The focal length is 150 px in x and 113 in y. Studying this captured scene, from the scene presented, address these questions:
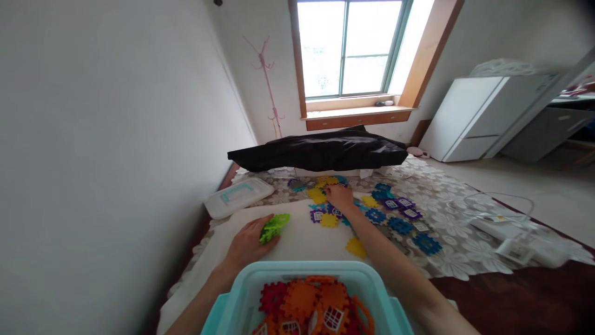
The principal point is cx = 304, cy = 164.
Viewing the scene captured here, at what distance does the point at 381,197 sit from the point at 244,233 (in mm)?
474

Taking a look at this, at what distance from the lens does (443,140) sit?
202.8 cm

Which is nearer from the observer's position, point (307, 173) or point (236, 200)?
point (236, 200)

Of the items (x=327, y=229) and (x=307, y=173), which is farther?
(x=307, y=173)

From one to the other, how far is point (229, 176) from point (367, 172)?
674 mm

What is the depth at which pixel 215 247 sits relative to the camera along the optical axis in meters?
0.405

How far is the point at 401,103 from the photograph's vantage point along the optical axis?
221.8 centimetres

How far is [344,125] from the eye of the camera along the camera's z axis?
2049mm

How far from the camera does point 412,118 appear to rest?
2.293 m

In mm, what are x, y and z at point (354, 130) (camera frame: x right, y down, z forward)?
(231, -209, 684)

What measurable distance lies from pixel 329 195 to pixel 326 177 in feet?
0.550

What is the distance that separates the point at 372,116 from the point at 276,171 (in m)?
1.873

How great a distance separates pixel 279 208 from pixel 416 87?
2.559m

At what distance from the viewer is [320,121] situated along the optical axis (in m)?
1.984

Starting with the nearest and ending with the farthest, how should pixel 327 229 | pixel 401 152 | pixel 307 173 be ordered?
pixel 327 229 → pixel 401 152 → pixel 307 173

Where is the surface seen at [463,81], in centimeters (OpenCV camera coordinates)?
(170.2, -118.6, 157.1)

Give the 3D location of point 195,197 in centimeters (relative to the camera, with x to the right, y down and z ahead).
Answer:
(-43.8, 17.5, 58.9)

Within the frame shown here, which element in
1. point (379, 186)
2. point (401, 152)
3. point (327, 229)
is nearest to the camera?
point (327, 229)

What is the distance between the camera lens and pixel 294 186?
25.02 inches

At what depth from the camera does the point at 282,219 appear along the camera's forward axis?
46.3 centimetres

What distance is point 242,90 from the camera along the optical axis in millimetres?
1385

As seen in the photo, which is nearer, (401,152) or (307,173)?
(401,152)

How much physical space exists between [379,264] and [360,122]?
6.824 feet
